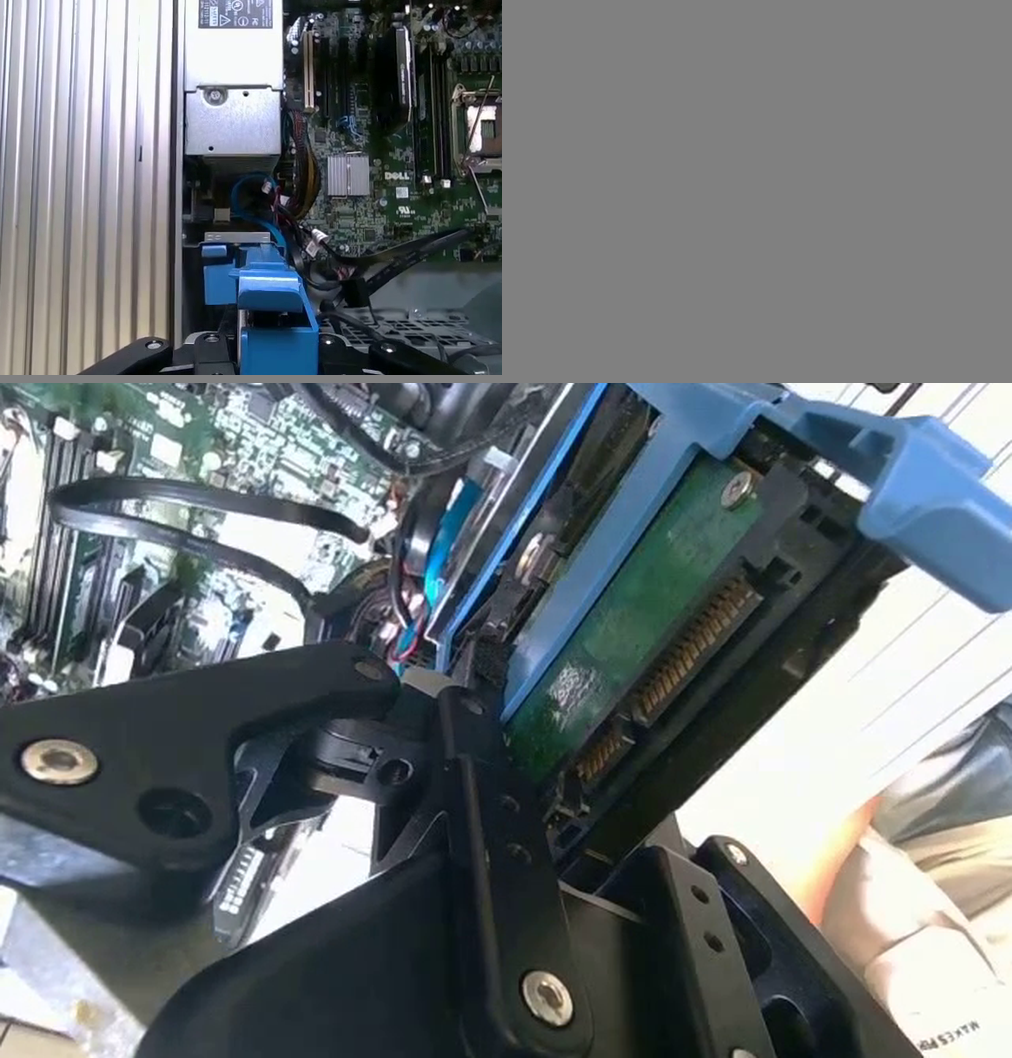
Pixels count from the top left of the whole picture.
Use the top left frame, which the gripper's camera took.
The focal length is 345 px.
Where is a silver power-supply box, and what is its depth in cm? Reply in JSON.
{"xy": [234, 111], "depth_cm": 22.4}
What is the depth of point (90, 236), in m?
0.384
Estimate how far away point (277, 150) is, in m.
0.223
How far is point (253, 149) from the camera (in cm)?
22.3
